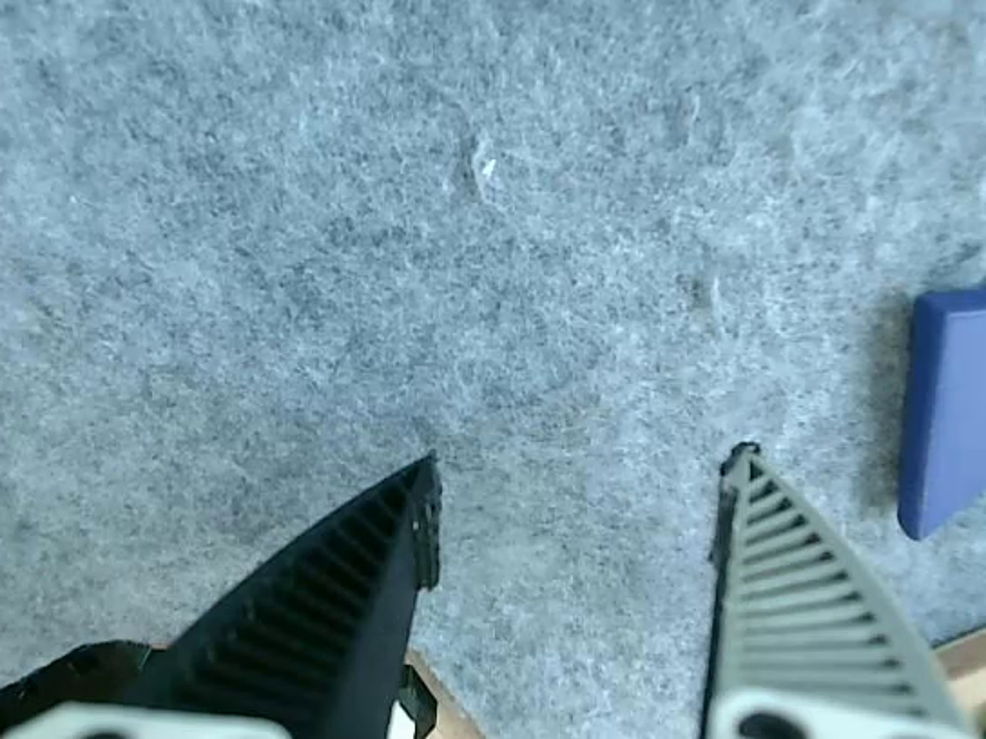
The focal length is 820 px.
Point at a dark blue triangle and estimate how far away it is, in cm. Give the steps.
Pixel: (979, 399)
Edge pixels: (974, 288), (974, 500)
Span in pixels = 500 - 288 = 212 px
Physical span ~ 3.9 cm
Distance = focal length * physical span / span in pixels = 820 * 3.9 / 212 = 15.1 cm
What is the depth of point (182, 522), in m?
0.16
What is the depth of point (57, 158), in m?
0.14
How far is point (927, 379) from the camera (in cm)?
14.0
